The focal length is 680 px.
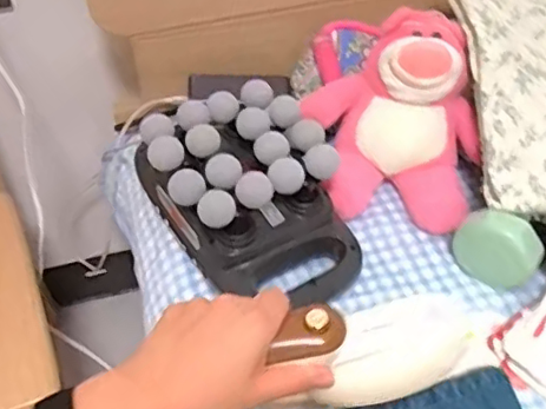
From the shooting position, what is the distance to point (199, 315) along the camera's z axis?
16.68 inches

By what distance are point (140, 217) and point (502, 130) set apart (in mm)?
414

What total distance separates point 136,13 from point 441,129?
386mm

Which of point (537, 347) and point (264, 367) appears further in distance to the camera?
point (537, 347)

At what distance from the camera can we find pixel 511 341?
64.5 cm

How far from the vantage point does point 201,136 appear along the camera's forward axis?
68.9cm

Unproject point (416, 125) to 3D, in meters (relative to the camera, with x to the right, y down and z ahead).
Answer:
(0.159, -0.087, 0.757)

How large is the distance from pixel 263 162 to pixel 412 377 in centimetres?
30.4

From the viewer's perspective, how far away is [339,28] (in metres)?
0.820

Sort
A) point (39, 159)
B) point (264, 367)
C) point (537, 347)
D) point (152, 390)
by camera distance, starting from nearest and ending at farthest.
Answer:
1. point (152, 390)
2. point (264, 367)
3. point (537, 347)
4. point (39, 159)

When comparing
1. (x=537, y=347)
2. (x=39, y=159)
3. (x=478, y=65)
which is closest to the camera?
(x=537, y=347)

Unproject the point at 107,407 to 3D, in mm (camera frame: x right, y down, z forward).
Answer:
(-91, 112, 376)

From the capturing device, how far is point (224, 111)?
2.414 ft

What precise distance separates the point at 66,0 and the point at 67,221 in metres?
0.357

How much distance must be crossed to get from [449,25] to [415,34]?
0.047 m

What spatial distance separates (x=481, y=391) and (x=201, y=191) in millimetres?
308

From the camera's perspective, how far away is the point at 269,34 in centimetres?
86.3

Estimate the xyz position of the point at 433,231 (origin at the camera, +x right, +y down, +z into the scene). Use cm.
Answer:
(17.6, 3.0, 75.4)

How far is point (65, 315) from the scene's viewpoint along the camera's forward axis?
1279mm

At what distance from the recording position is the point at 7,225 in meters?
0.857

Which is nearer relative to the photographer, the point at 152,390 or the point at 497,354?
the point at 152,390

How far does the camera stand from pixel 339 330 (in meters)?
0.436

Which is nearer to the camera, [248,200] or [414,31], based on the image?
[248,200]
